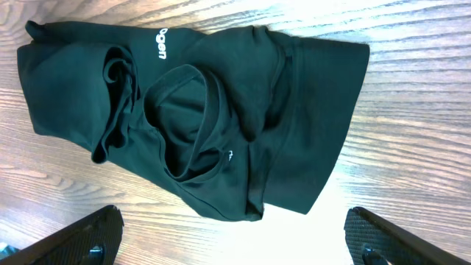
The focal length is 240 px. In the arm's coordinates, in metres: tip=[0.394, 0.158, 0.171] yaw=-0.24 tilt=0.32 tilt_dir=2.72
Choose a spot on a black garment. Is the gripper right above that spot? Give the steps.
Black garment: at (215, 110)
Going straight down, the gripper lands at: (283, 113)
Gap right in the image ≈ -0.056 m
Gap up in the image ≈ 0.007 m
Image right, in the arm's axes = (cos(yaw), sin(yaw)) = (cos(-0.24), sin(-0.24)) = (0.971, -0.238)
Image up, in the arm's axes = (-sin(yaw), cos(yaw)) = (0.238, 0.971)
Move = gap right · image right + gap up · image up = -0.056 · (0.971, -0.238) + 0.007 · (0.238, 0.971) = (-0.053, 0.020) m
New position = tip + move = (0.394, 0.158) + (-0.053, 0.020) = (0.341, 0.178) m
Length of the move = √((-0.053)² + 0.020²) = 0.057 m
Lined up (within 0.02 m)? 0.057 ≥ 0.02, so no
